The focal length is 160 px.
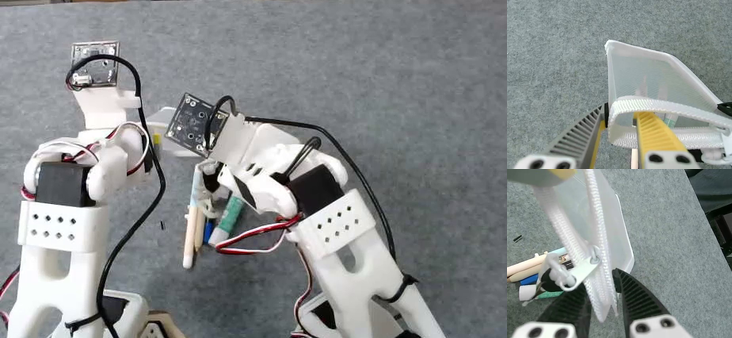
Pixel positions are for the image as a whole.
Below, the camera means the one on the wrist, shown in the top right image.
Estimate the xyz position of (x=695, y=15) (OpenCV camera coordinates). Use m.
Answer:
(0.160, -0.135, 0.322)

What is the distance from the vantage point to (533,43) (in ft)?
0.929

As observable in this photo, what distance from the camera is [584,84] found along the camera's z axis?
0.277 metres

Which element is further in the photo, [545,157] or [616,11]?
[616,11]

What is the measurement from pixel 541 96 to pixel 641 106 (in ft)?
0.706

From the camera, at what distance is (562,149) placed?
0.078 metres

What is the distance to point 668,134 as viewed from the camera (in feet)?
0.289

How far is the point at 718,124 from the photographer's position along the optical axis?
4.21 inches

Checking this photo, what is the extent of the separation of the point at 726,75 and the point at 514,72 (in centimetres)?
38.3

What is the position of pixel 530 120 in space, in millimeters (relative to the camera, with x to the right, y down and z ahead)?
(-138, 60, 260)

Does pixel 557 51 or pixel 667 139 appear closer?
pixel 667 139

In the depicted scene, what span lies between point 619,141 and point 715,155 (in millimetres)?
69

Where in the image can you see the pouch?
[647,81]

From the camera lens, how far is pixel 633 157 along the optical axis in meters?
0.254

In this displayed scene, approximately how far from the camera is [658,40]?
0.999ft

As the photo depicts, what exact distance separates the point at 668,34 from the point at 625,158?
0.780ft

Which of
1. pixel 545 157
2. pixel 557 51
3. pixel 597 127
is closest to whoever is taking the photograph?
pixel 545 157

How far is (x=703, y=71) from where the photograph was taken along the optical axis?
0.300 metres
